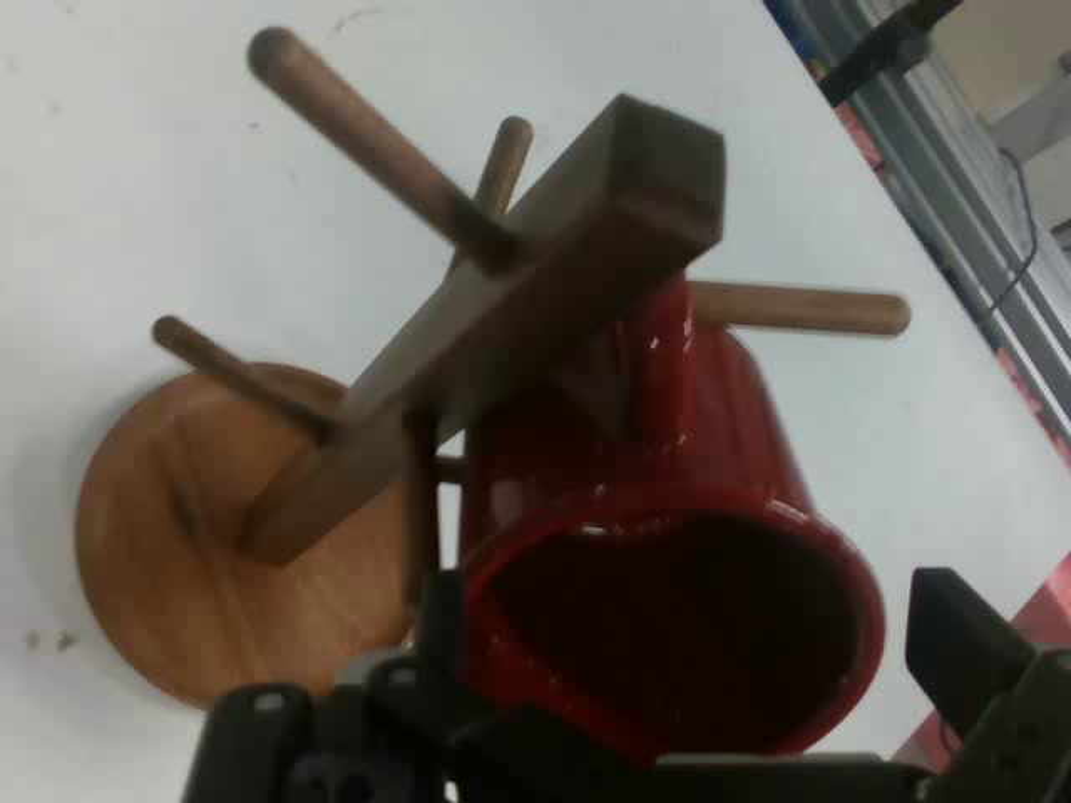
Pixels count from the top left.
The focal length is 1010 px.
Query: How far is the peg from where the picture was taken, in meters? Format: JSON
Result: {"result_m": 0.208}
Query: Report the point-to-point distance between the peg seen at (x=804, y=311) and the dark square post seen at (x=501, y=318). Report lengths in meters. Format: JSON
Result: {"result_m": 0.062}
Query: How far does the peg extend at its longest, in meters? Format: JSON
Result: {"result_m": 0.043}
